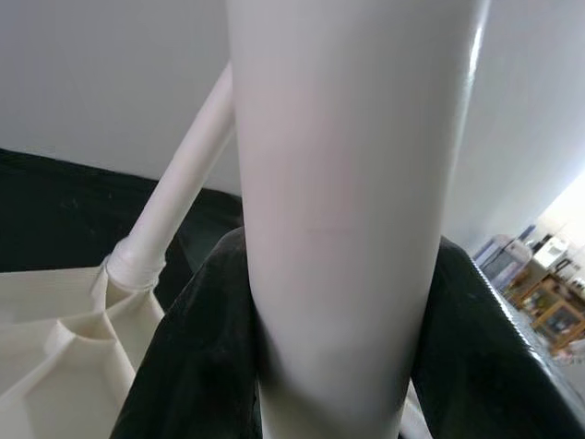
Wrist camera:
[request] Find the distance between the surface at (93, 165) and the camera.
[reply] 52.1 centimetres.
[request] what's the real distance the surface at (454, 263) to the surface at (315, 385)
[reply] 3.3 centimetres.
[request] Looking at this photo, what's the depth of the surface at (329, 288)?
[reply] 5.8 centimetres.
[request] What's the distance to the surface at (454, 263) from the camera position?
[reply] 6.7 centimetres.
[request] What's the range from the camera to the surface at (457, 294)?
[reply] 6.1 centimetres.
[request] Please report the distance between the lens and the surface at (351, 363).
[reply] 6.2 centimetres.
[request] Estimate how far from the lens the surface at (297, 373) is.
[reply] 6.5 centimetres.
